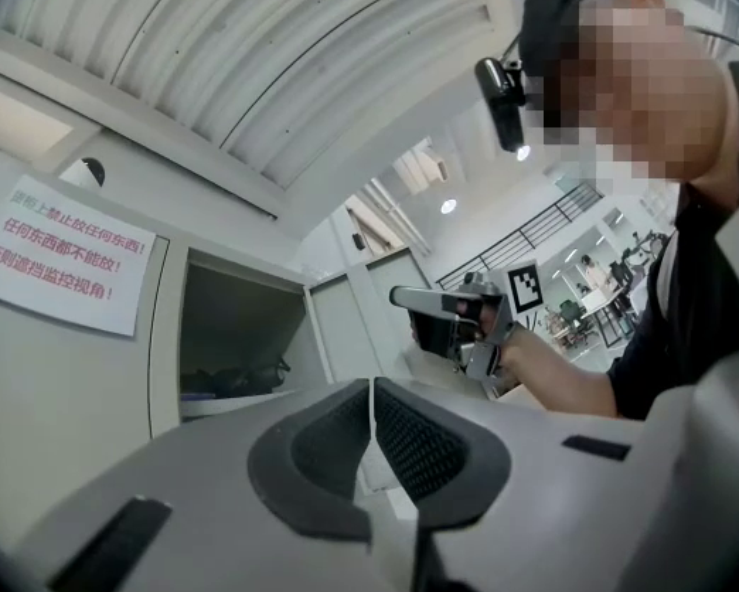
Depth to the umbrella at pixel (227,383), please. Give it in m. Roughly is fine. Just the number. Answer: 0.3
Need the camera-distance difference: point (440,224) minus point (407,264). Give it in m. Roughly is fine. Just the number. Answer: 5.4
Find out if point (305,119) is farther than 1.7 meters from the camera
(yes/no) Answer: no
In this picture, how far from the camera is point (258,197) in m? Roughly is fine. Just the number. Answer: 1.1
What depth would a depth sensor at the camera report for point (296,241) in m? Roughly is fine. Just the number. Answer: 1.4
Say the depth of point (448,170). Give it in m. Roughly is fine. Just the number. Answer: 4.2
Say the depth of point (533,237). Give it in m. Roughly is fine. Just the number. Answer: 5.3
